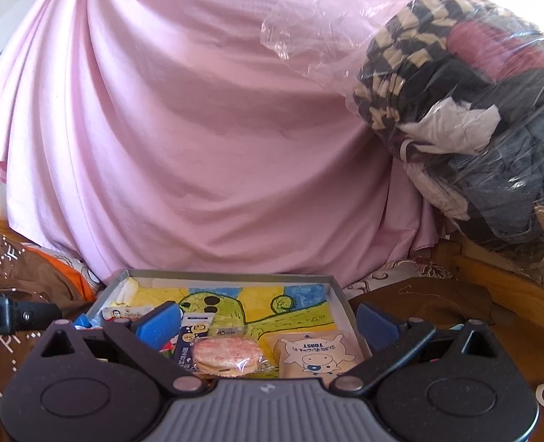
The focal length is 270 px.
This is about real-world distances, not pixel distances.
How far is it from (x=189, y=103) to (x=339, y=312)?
41.6 centimetres

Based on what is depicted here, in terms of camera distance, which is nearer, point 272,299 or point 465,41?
point 465,41

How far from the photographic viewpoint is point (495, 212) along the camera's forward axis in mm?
245

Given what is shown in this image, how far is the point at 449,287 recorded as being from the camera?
31.0 cm

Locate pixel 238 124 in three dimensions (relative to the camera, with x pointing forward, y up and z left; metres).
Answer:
(0.454, 0.167, 0.057)

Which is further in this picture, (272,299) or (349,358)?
(272,299)

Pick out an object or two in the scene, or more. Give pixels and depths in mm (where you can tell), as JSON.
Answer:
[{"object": "round cracker pack", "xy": [225, 353], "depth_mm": 244}, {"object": "blue tube", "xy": [192, 336]}, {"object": "toast pack", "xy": [312, 353], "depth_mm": 258}]

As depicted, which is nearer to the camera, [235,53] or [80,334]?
[80,334]

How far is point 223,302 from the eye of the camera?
15.81 inches

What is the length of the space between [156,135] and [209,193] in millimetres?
140

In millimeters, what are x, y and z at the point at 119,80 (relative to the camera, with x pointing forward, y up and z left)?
(404, 266, 280)

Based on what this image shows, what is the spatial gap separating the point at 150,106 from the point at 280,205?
0.947 feet

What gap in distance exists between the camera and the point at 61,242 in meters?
0.386

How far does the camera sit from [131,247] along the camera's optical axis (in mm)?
420

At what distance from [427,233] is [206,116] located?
1.445 feet

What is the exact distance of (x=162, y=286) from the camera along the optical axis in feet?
1.394

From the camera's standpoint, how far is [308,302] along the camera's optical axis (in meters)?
0.409

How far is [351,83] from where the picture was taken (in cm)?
33.8
